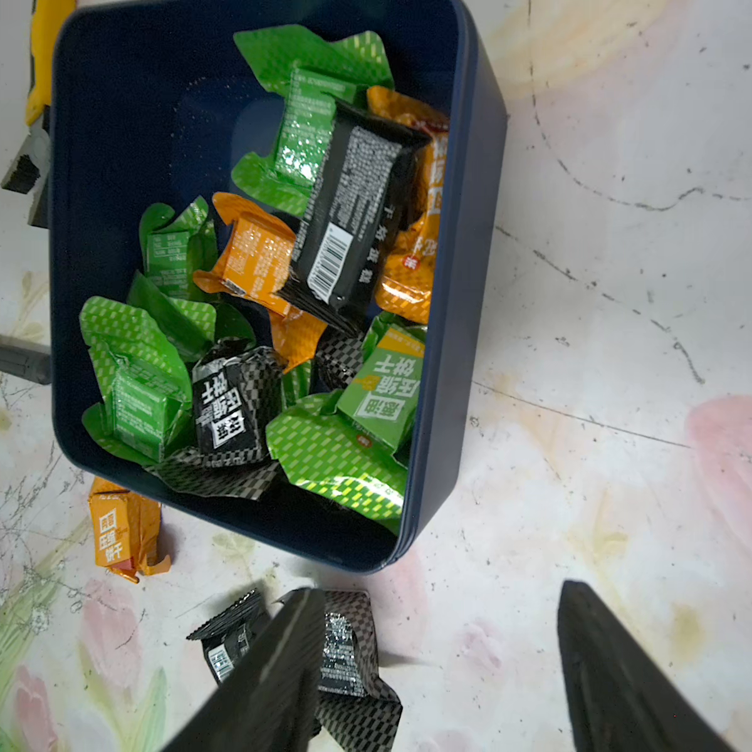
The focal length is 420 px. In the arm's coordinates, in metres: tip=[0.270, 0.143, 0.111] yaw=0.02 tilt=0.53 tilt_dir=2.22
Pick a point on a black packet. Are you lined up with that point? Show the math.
Black packet: at (365, 178)
Spot straight below the gripper: (510, 481)
Offset right in the image ≈ -0.049 m
Offset up in the image ≈ 0.114 m
Image right, in the arm's axes = (cos(yaw), sin(yaw)) = (cos(0.02), sin(0.02)) = (1.000, 0.020)
Image up, in the arm's axes = (-sin(yaw), cos(yaw)) = (-0.020, 1.000)
Move = offset right × image right + offset up × image up = -0.049 × (1.000, 0.020) + 0.114 × (-0.020, 1.000) = (-0.051, 0.113) m
Goal = tip + move = (0.270, 0.143) + (-0.051, 0.113) = (0.219, 0.256) m
Length of the move = √((-0.051)² + 0.113²) = 0.124 m
Lined up (within 0.02 m)? 0.124 ≥ 0.02, so no
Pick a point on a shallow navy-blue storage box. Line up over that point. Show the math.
Shallow navy-blue storage box: at (164, 108)
Spot straight below the gripper: (510, 481)
Offset right in the image ≈ -0.184 m
Offset up in the image ≈ 0.173 m
Image right, in the arm's axes = (cos(yaw), sin(yaw)) = (cos(0.02), sin(0.02)) = (1.000, 0.020)
Image up, in the arm's axes = (-sin(yaw), cos(yaw)) = (-0.020, 1.000)
Move = offset right × image right + offset up × image up = -0.184 × (1.000, 0.020) + 0.173 × (-0.020, 1.000) = (-0.187, 0.169) m
Goal = tip + move = (0.270, 0.143) + (-0.187, 0.169) = (0.083, 0.312) m
Length of the move = √((-0.187)² + 0.169²) = 0.252 m
Lined up before the move (within 0.02 m)? 0.252 ≥ 0.02, so no
